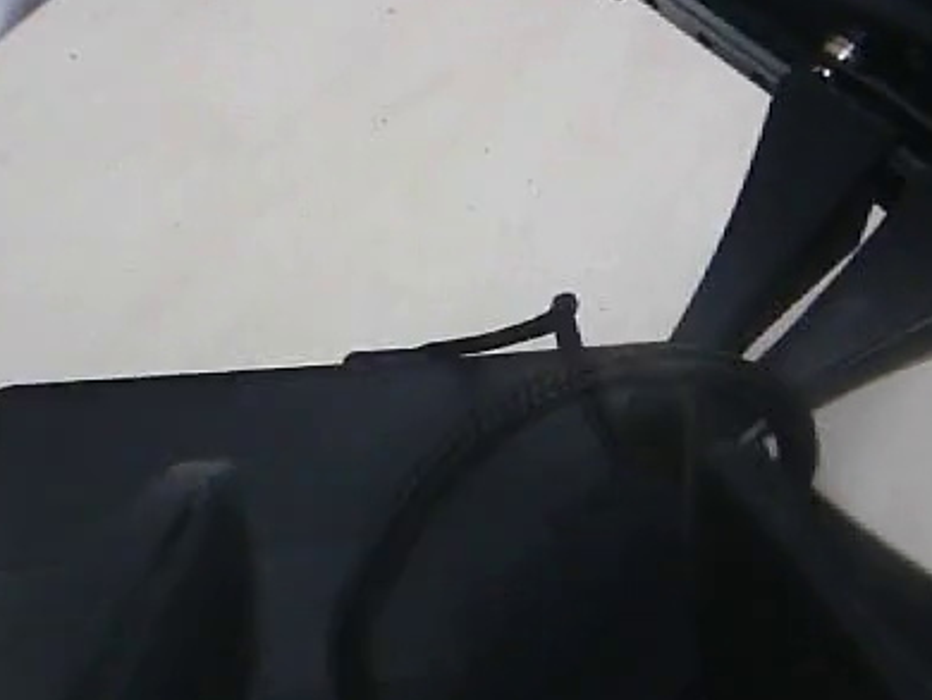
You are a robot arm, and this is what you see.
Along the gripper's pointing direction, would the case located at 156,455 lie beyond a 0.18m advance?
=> Yes
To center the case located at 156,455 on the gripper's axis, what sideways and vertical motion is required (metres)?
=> 0.097m left / 0.110m down
